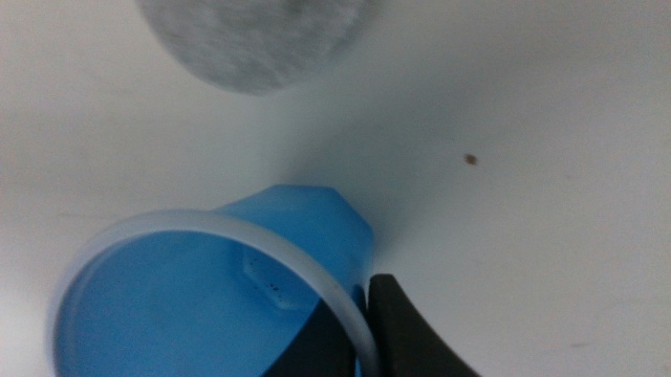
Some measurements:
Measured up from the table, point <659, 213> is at 0.0in.
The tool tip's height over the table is 1.8in.
